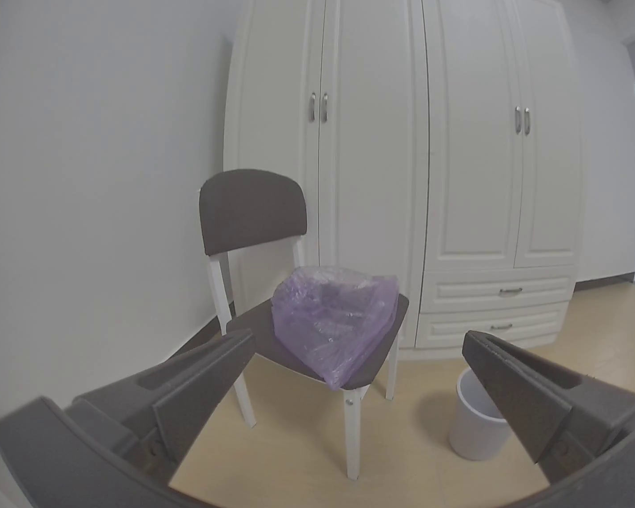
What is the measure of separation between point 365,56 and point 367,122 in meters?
0.267

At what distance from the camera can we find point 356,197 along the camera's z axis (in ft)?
2.605

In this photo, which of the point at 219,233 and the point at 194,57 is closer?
the point at 219,233

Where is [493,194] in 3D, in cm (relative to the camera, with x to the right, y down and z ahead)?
(64.9, -20.8, 68.0)

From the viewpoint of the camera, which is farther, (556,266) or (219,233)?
(556,266)

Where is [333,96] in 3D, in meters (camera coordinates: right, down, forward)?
(0.043, -0.563, 0.709)

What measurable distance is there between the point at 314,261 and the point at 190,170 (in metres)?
0.696

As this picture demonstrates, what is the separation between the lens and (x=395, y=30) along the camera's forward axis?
22.91 inches

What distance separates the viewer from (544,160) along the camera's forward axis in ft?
1.920

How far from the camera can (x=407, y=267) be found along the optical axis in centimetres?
82.6

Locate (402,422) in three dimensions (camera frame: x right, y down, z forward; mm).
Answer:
(263, 584, 664)

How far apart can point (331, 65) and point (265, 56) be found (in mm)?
279

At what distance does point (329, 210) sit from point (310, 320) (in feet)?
1.519

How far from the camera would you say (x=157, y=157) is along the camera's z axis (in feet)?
2.516

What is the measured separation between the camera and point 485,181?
673mm

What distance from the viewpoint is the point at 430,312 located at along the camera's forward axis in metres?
0.859

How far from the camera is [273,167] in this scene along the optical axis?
0.828 metres

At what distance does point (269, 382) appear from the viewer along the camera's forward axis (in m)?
0.906

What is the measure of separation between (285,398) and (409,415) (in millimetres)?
450

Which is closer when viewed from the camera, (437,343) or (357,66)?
(357,66)

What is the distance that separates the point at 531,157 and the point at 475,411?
900mm
